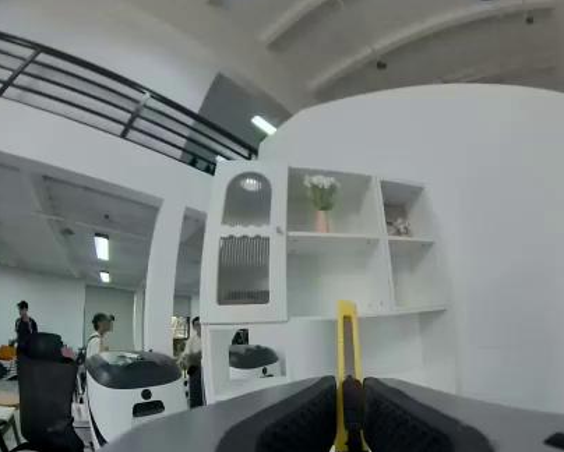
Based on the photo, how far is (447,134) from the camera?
114.0 centimetres

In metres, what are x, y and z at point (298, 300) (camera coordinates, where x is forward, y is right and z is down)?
(0.939, 0.064, 0.342)

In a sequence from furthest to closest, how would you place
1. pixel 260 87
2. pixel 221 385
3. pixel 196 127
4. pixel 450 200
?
pixel 260 87 → pixel 196 127 → pixel 450 200 → pixel 221 385

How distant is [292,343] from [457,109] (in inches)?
87.27

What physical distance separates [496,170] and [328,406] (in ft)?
4.72

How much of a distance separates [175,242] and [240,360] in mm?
1280

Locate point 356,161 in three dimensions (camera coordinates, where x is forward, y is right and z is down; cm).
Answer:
(166.1, 57.9, -54.9)

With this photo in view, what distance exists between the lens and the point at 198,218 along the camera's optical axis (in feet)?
7.88

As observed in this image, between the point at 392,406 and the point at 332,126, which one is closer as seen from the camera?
the point at 392,406

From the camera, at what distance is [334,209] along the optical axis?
1.12 metres

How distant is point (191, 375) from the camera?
55.74 inches

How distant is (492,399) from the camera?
1.430ft

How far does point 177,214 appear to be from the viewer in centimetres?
213.7

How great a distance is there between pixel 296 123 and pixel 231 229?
2.30m

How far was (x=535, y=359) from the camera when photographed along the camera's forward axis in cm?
36.1

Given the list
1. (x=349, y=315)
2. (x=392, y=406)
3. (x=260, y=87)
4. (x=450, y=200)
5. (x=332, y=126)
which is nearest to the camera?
(x=392, y=406)

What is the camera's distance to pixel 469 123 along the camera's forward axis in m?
1.03

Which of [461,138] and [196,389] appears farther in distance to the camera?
[196,389]

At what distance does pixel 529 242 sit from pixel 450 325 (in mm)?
612

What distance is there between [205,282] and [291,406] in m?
0.73

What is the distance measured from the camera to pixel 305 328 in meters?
1.50

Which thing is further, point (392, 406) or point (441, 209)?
point (441, 209)

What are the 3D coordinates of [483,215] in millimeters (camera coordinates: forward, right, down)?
(815, 1051, -118)
